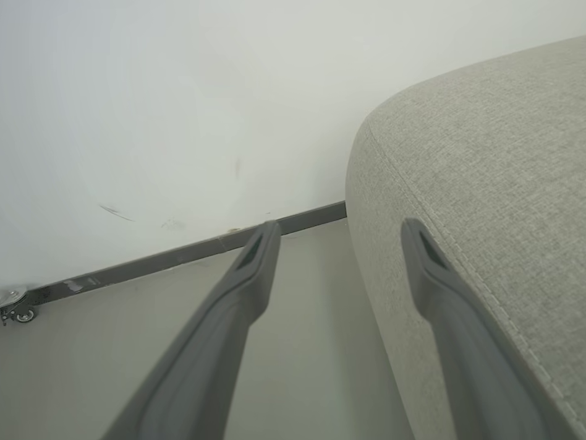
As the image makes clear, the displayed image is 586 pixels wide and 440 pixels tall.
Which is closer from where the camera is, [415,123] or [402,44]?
[415,123]

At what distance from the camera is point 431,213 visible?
7.04 inches

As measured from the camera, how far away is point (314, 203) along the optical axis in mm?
687

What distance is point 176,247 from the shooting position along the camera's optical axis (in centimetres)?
72.6

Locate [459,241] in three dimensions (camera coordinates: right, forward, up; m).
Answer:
(0.089, 0.155, -0.011)

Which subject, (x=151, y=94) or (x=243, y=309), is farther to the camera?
(x=151, y=94)

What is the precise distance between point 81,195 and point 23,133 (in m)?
0.13

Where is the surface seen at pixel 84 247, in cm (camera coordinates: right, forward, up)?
(-44.5, 70.0, -6.0)

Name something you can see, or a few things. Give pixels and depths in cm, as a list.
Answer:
- dark baseboard (175,254): 73.1 cm
- white wall (114,90): 50.6 cm
- small castor (25,315): 73.6 cm

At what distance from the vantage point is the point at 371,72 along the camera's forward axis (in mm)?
515

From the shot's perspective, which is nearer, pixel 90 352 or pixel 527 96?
pixel 527 96

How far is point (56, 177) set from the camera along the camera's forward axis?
0.59m

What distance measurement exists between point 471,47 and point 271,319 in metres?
0.59

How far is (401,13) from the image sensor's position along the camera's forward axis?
18.16 inches

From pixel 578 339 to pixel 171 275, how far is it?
0.73 metres

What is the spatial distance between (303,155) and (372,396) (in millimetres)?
430

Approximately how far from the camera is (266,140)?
0.58 meters

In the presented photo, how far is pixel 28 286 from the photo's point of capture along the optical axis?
74.8 centimetres
